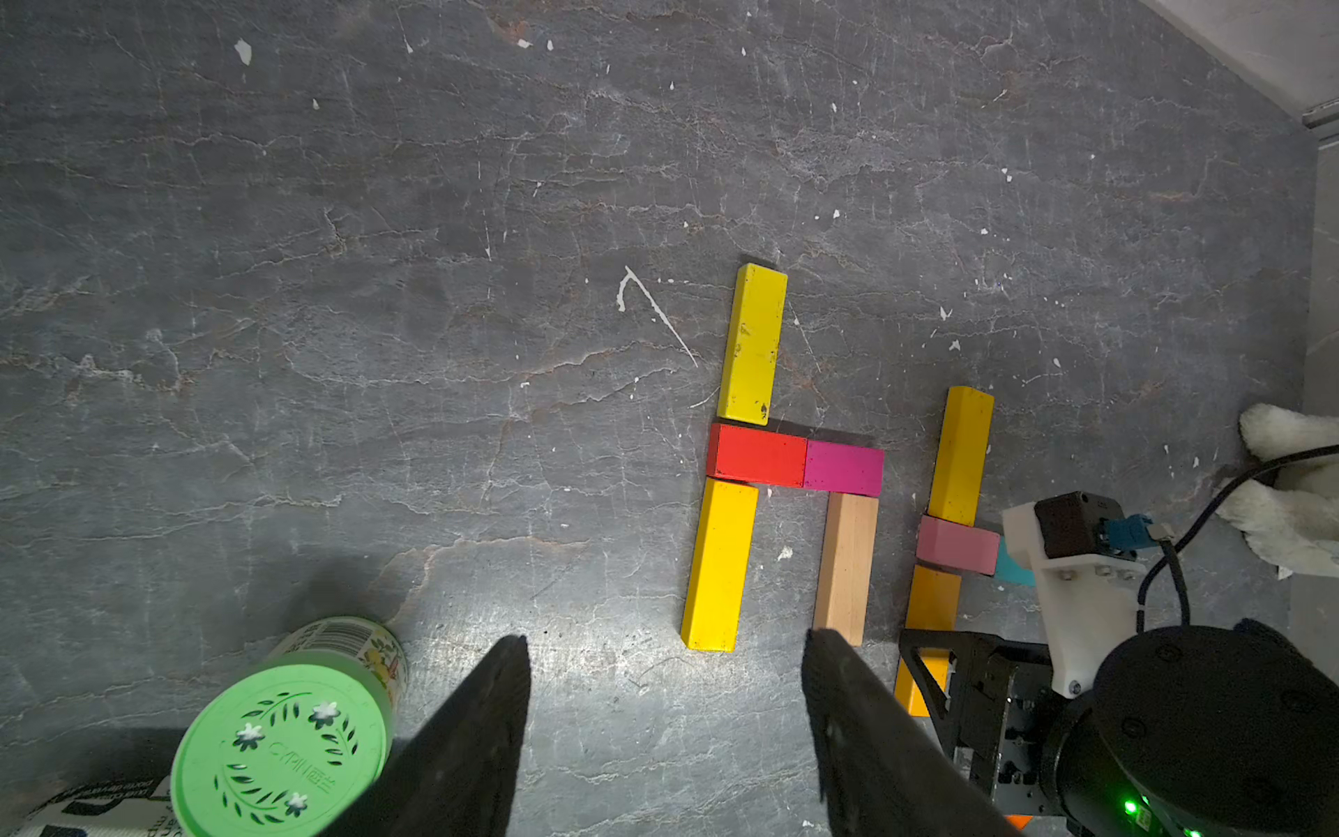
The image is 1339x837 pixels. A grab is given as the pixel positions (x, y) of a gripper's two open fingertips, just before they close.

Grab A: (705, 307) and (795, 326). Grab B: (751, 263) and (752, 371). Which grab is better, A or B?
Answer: A

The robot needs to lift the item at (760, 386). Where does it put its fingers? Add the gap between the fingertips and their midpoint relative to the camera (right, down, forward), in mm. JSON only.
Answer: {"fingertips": [[710, 337], [782, 356]], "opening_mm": 51, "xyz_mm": [50, -32, 291]}

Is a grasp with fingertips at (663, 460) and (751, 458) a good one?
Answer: No

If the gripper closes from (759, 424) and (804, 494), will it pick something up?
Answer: No

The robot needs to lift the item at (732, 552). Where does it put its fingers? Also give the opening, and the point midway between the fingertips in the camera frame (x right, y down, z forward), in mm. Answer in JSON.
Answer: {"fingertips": [[678, 529], [758, 536]], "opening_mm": 53, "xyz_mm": [31, 74, 282]}

